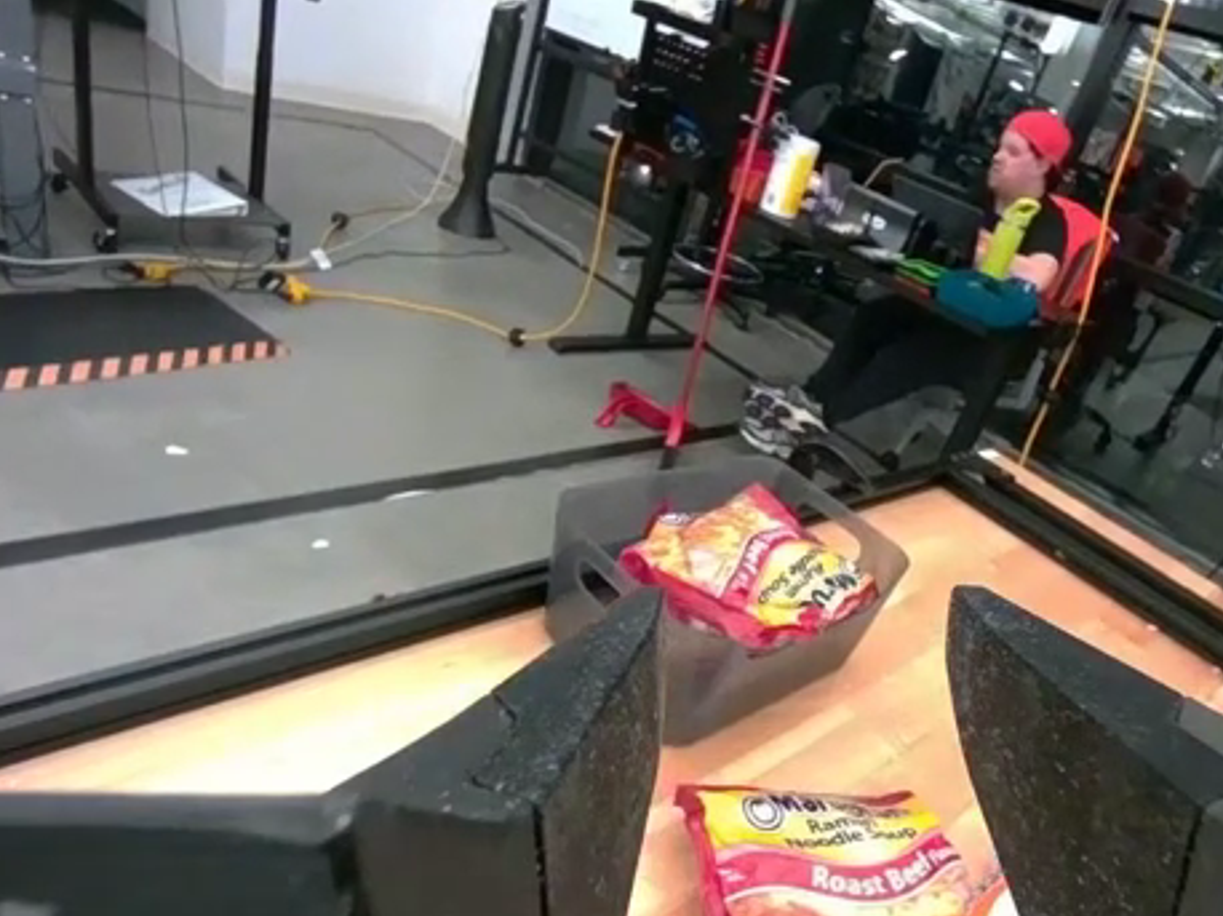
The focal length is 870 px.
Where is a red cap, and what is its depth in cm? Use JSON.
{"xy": [1032, 124], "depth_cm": 251.1}
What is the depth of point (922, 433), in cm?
292.4
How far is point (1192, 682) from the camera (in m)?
0.682
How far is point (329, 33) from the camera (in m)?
3.935
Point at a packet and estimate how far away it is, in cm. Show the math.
Pixel: (826, 869)
Edges: (700, 862), (959, 862)
Size in pixels = 959 - 700 = 259 px
Real size ~ 12.0 cm
Depth = focal length * real size / size in pixels = 870 * 12.0 / 259 = 40.3 cm
